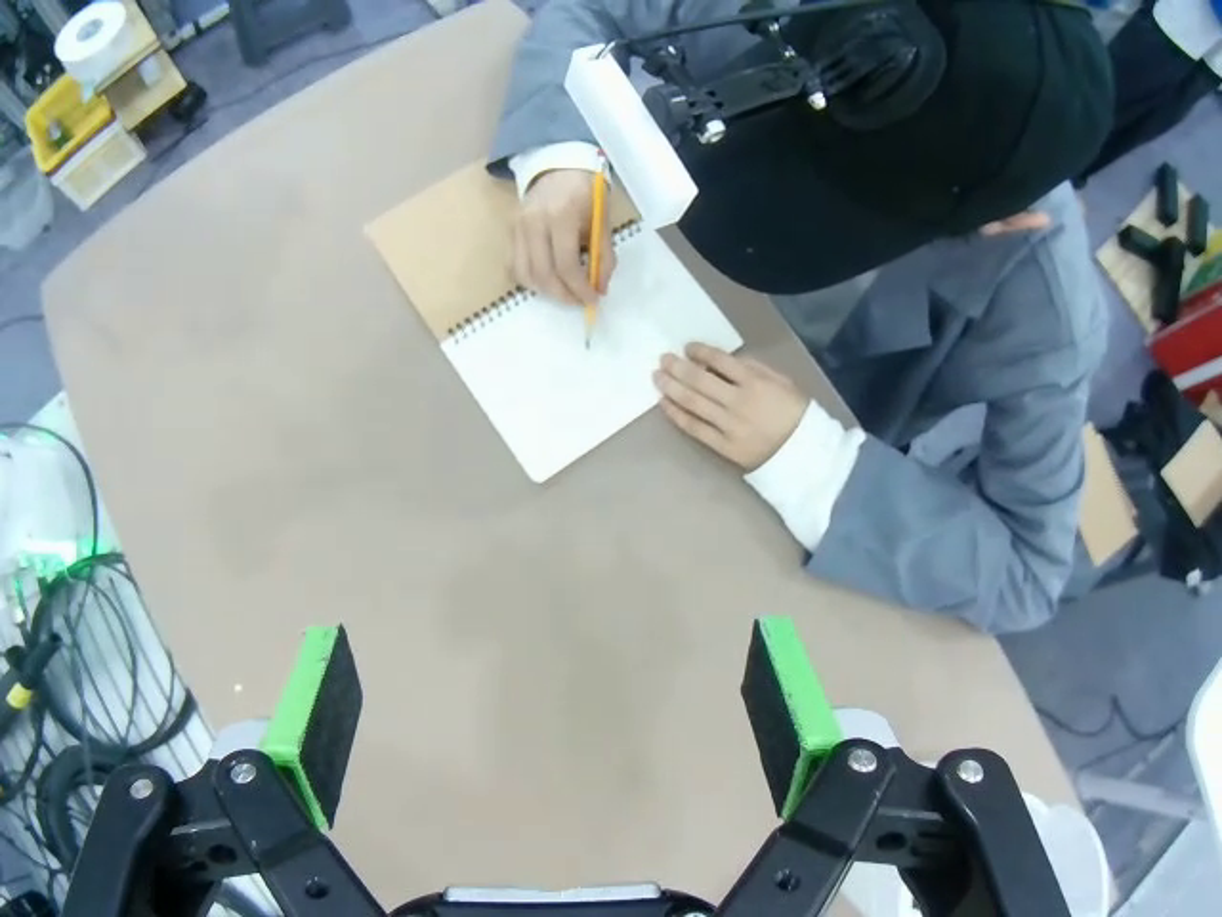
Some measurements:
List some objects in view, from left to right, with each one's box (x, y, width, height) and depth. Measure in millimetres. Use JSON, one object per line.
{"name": "yellow plastic bin", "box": [25, 75, 120, 135], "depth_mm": 1282}
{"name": "spiral notebook", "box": [367, 164, 376, 317], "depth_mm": 552}
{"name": "cardboard box", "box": [1079, 424, 59, 143], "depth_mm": 1066}
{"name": "red box", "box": [1149, 281, 73, 120], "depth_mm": 1454}
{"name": "cardboard box", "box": [1161, 420, 61, 107], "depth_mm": 1052}

